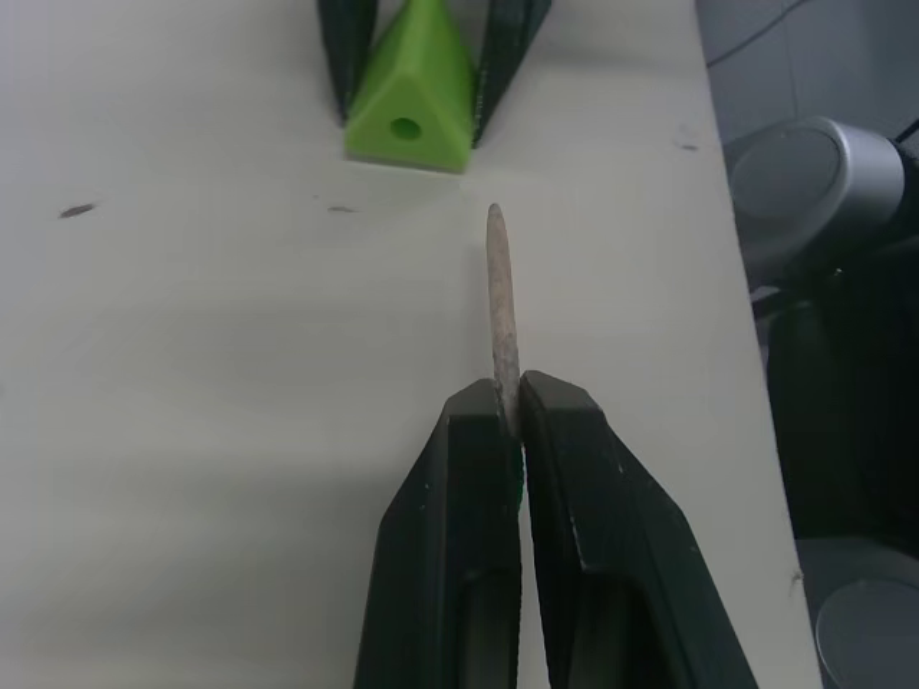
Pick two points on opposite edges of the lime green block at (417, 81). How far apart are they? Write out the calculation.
Actual size: about 2.7 cm
Edge pixels: (365, 74), (473, 89)
Apparent size = sqrt((473 - 365)^2 + (89 - 74)^2) = 109 px
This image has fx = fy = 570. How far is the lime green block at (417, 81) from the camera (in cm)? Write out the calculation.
Distance from the camera = focal length * actual size / apparent size = 570 * 2.7 / 109 = 14.1 cm
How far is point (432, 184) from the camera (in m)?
0.150
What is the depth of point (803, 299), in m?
0.348
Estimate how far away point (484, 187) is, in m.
0.151
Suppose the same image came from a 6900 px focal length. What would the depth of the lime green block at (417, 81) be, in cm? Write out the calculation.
Distance from the camera = focal length * actual size / apparent size = 6900 * 2.7 / 109 = 170.9 cm
